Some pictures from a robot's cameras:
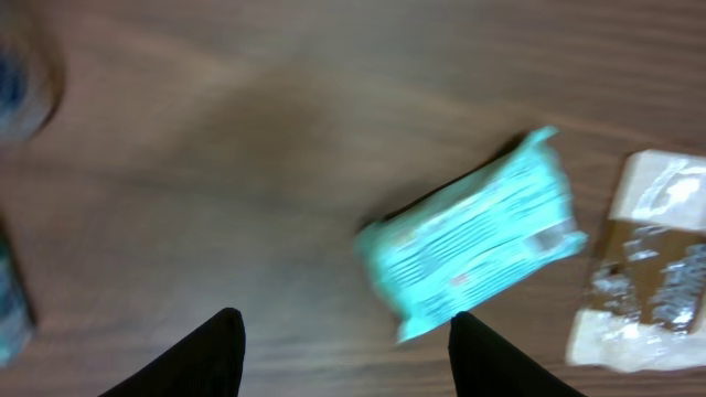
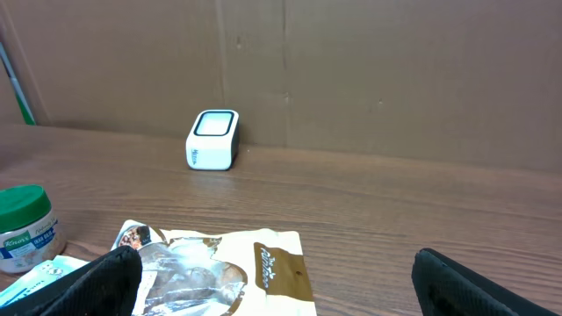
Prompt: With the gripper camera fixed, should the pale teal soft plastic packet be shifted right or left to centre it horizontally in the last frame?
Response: right

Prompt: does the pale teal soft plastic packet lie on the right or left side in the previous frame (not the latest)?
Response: right

